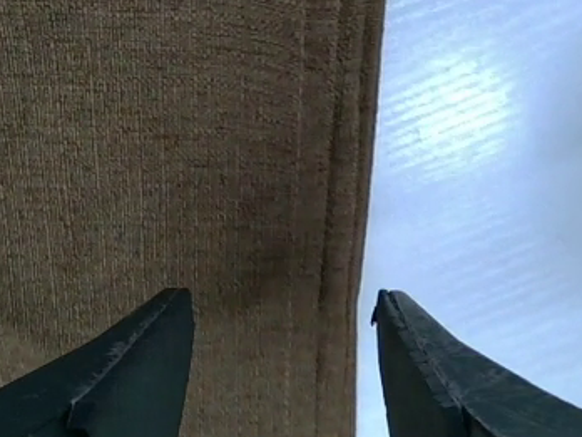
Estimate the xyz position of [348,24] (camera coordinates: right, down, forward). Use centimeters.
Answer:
(1.4, -4.5, 15.4)

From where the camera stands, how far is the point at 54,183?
0.16m

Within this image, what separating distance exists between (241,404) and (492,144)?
0.10m

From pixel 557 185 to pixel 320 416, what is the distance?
0.321 ft

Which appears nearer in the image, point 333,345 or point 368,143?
point 368,143

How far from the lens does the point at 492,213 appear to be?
0.591 ft

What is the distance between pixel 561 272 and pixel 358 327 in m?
0.06

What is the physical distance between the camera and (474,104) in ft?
0.55

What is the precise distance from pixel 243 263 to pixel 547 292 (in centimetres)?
9.1

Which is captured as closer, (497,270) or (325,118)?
(325,118)

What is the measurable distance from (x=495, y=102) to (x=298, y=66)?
0.173ft

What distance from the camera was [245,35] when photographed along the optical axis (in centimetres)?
15.3

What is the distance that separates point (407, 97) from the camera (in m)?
0.17

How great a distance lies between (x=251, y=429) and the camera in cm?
20.0

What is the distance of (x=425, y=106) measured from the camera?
0.17 m

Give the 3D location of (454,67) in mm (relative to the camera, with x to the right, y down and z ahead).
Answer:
(41, -38, 163)

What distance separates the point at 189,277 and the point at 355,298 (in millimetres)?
47

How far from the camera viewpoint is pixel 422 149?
171 millimetres

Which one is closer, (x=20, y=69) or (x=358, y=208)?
(x=20, y=69)

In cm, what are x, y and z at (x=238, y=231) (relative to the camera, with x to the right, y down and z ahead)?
(-1.4, 0.4, 17.3)

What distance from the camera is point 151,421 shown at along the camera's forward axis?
0.435 ft
